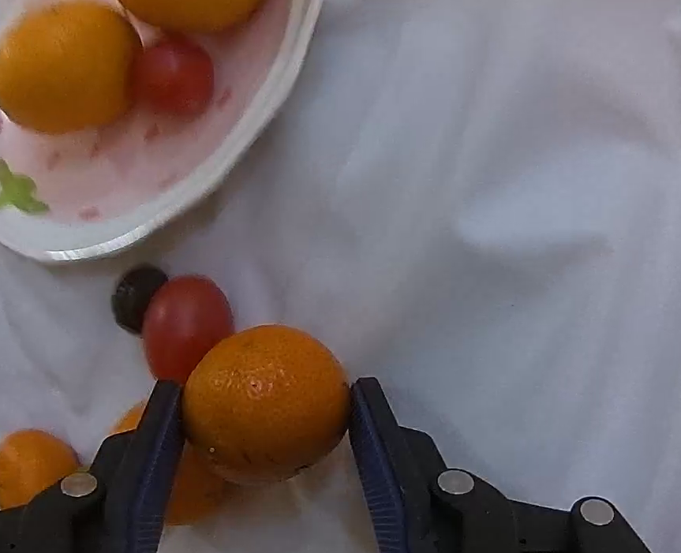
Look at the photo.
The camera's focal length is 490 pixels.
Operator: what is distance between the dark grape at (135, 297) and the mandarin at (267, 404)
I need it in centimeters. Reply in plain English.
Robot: The mandarin at (267, 404) lies at a distance from the dark grape at (135, 297) of about 8.5 cm.
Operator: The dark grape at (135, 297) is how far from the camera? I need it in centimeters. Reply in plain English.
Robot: From where the picture was taken, the dark grape at (135, 297) is about 16.3 cm away.
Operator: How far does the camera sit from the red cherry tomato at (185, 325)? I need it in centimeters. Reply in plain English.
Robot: The range from the camera to the red cherry tomato at (185, 325) is 14.8 cm.
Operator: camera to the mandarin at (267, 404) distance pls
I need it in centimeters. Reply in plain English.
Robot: The depth of the mandarin at (267, 404) is 10.4 cm.
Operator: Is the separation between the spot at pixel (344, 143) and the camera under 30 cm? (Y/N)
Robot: Y
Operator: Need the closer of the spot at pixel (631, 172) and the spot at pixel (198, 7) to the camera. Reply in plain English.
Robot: Checking the spot at pixel (631, 172) against the spot at pixel (198, 7), the one with less depth is the spot at pixel (631, 172).
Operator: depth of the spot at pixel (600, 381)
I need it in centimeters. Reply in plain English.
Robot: The distance from the camera to the spot at pixel (600, 381) is 11.1 cm.
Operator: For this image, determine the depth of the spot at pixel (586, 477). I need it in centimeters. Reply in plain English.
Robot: The camera sees the spot at pixel (586, 477) at a depth of 10.6 cm.
